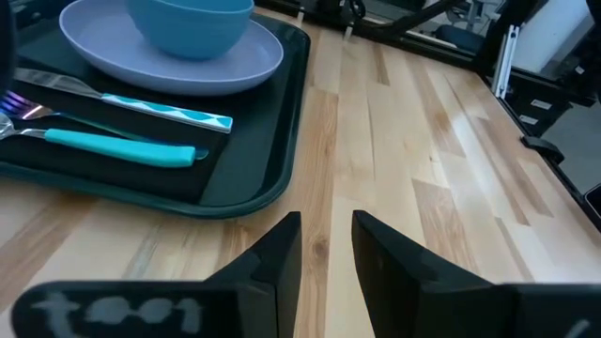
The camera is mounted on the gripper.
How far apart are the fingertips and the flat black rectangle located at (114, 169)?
That's about 182 mm.
